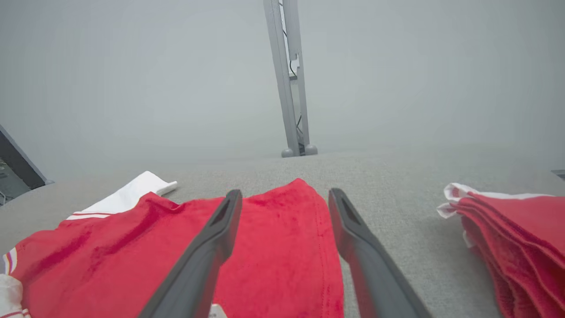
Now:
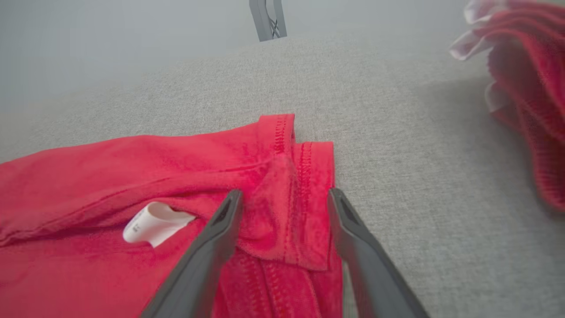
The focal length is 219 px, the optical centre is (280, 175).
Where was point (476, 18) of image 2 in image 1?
[450, 197]
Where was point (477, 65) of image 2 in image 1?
hidden
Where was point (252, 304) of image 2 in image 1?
out of view
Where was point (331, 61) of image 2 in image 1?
[355, 190]
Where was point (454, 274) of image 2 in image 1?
out of view
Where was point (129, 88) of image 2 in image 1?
[199, 187]
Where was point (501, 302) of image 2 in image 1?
out of view
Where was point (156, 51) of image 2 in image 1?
[203, 143]
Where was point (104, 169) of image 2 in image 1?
hidden
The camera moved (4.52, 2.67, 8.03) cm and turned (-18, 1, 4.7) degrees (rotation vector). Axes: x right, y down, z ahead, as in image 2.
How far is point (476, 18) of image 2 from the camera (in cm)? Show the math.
Same point in image 1: (450, 197)
Lens distortion: too large to triangulate
Depth by eye ≈ 10.4 cm
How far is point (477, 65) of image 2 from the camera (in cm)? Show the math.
Same point in image 1: hidden, so can't triangulate
Depth by eye ≈ 15.8 cm
